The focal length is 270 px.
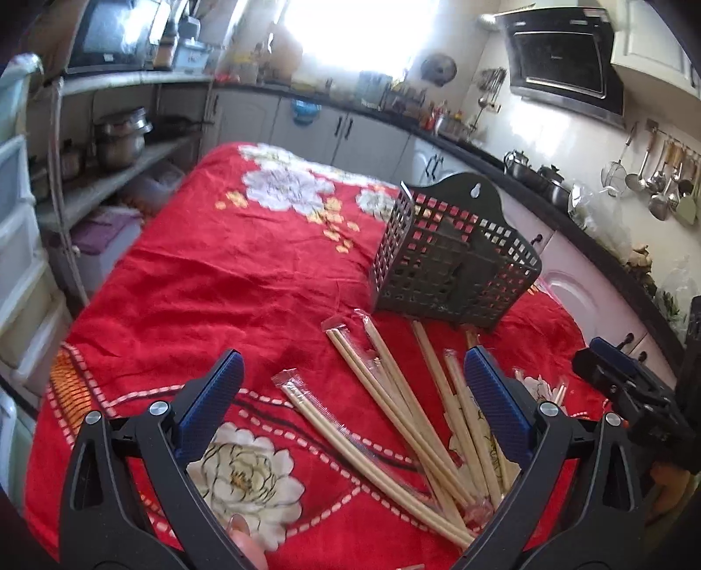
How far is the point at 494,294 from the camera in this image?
280mm

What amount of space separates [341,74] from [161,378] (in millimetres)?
2203

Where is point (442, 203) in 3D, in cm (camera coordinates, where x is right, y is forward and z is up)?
(10.4, 28.4, 8.6)

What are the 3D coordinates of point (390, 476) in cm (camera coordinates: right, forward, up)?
(2.8, 14.9, -13.5)

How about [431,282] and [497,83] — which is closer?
[431,282]

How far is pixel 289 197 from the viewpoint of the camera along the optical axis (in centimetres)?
41.9

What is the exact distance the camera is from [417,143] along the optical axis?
1.411 m

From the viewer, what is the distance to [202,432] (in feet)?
0.219

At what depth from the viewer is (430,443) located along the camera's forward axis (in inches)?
6.94

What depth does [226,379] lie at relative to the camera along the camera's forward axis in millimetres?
90

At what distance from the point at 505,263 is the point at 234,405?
27.8 centimetres

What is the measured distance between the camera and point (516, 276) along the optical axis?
0.863 ft

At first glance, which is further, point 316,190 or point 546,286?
point 546,286

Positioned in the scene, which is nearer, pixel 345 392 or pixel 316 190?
pixel 345 392

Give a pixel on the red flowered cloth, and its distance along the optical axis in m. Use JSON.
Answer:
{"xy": [246, 280], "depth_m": 0.247}

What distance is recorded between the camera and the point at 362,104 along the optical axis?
1751 millimetres

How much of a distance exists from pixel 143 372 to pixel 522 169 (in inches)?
44.62

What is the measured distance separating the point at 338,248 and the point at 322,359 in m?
0.172

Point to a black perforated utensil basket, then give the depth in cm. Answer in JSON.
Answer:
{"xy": [451, 259], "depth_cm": 24.8}
